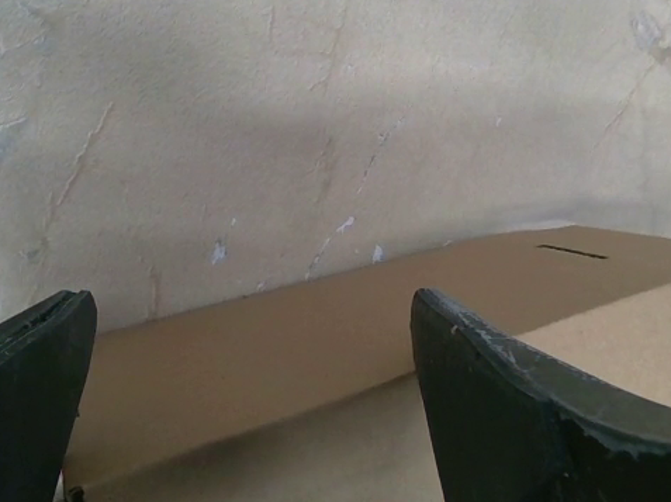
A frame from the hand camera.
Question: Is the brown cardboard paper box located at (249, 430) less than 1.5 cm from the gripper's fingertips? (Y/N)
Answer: N

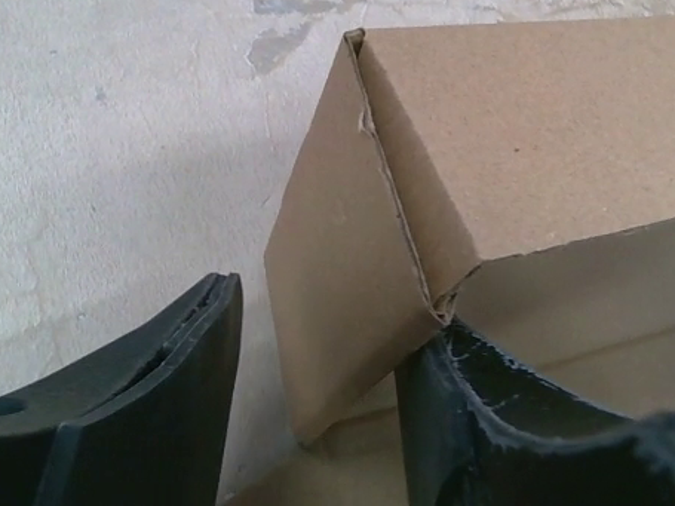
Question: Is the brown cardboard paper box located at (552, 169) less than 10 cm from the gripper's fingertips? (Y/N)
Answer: Y

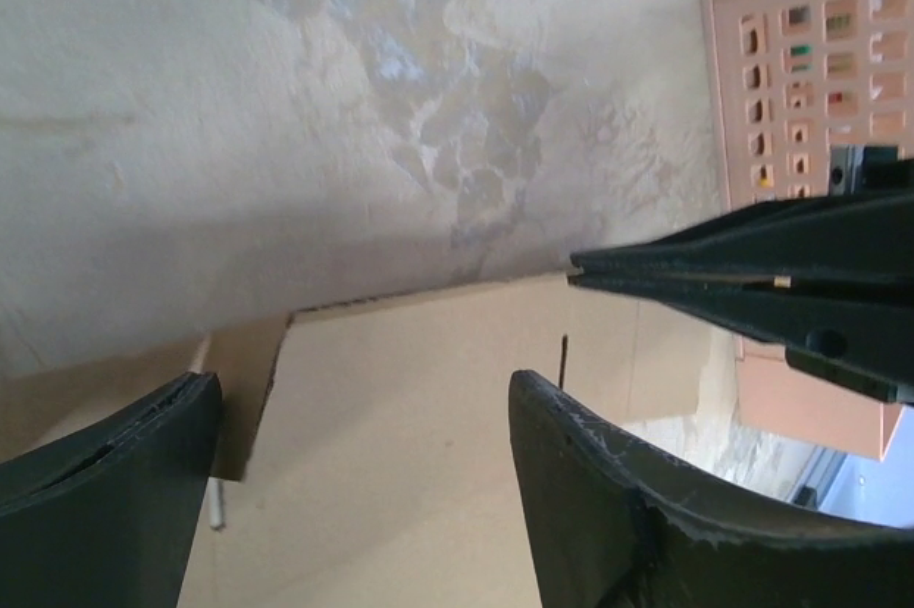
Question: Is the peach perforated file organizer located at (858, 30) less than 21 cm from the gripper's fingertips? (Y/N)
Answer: N

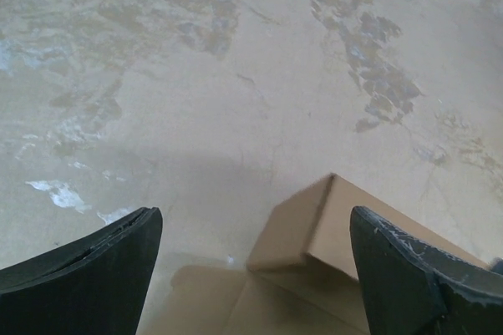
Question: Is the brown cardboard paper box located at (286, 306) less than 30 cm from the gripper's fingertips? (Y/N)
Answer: Y

